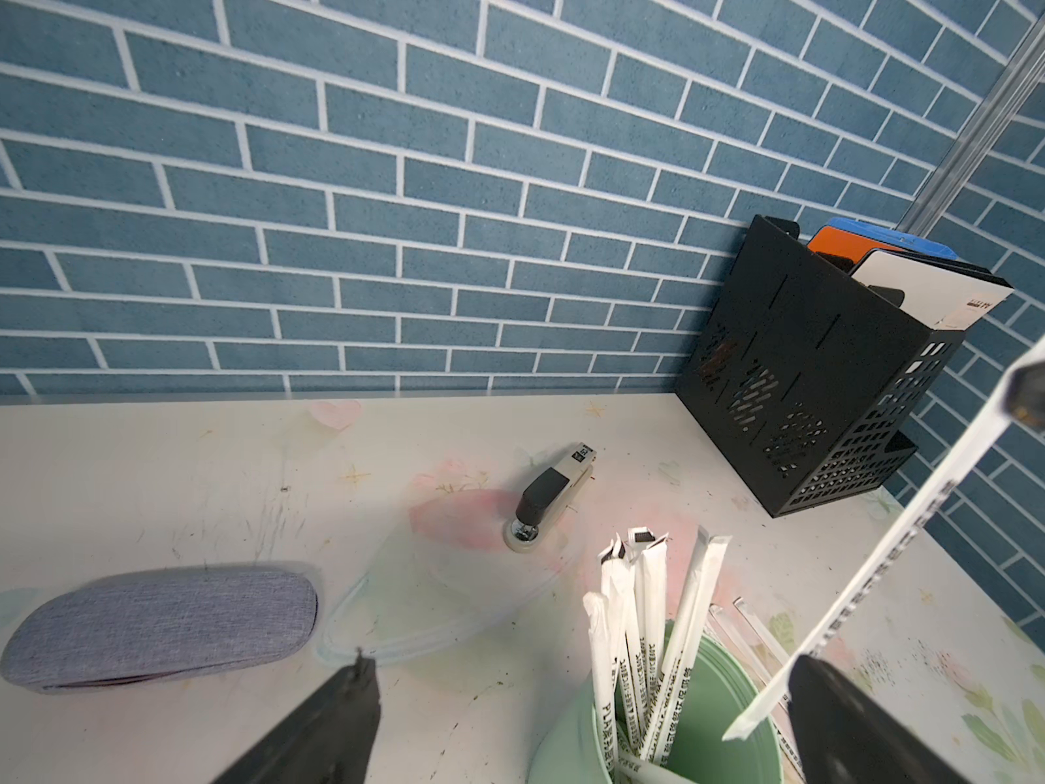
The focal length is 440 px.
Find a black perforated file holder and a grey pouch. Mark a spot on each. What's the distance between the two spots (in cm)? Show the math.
Black perforated file holder: at (811, 368), depth: about 50.4 cm
Grey pouch: at (158, 624), depth: about 29.5 cm
Difference in the image plane: about 57.9 cm
Depth difference = 50.4 - 29.5 = 20.9 cm
Total distance = sqrt(difference in the image plane^2 + depth difference^2) = sqrt(57.9^2 + 20.9^2) = 61.6 cm
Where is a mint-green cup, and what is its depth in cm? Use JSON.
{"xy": [710, 703], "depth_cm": 24.4}
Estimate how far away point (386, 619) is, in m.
0.363
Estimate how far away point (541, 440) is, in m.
0.564
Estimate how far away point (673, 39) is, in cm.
42.1
